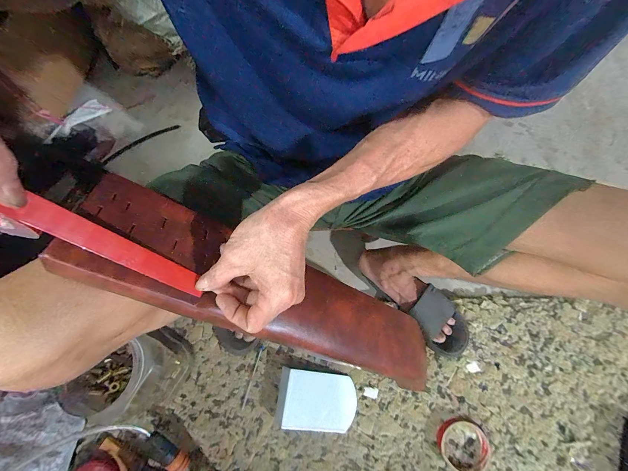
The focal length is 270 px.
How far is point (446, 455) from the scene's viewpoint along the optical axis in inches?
19.87

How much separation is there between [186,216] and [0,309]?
0.16m

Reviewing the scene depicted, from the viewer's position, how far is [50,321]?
0.23 m

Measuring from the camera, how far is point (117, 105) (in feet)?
2.73

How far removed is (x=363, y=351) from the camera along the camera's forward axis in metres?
0.37

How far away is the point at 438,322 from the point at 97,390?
0.62 metres

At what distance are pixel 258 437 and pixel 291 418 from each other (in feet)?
0.29

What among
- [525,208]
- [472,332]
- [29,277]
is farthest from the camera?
[472,332]

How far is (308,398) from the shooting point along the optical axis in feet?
1.66

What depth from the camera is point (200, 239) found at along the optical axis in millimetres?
294

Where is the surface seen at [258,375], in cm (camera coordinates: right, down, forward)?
(-11.2, 27.9, 54.1)

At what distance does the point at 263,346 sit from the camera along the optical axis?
1.854 feet

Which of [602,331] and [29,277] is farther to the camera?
[602,331]

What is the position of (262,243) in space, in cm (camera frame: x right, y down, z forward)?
(-4.4, 0.6, 23.0)

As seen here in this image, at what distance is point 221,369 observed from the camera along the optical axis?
0.55 meters

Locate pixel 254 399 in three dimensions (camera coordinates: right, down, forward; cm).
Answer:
(-11.6, 32.0, 52.9)

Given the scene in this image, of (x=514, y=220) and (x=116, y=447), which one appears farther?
(x=116, y=447)

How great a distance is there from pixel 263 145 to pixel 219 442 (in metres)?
0.54

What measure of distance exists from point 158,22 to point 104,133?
1.132 ft

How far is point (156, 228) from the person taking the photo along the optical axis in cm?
27.2

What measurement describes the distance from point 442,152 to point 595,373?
64.3 centimetres

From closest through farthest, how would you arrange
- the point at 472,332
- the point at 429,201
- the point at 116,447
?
the point at 429,201 → the point at 116,447 → the point at 472,332

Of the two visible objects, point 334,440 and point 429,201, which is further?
point 334,440
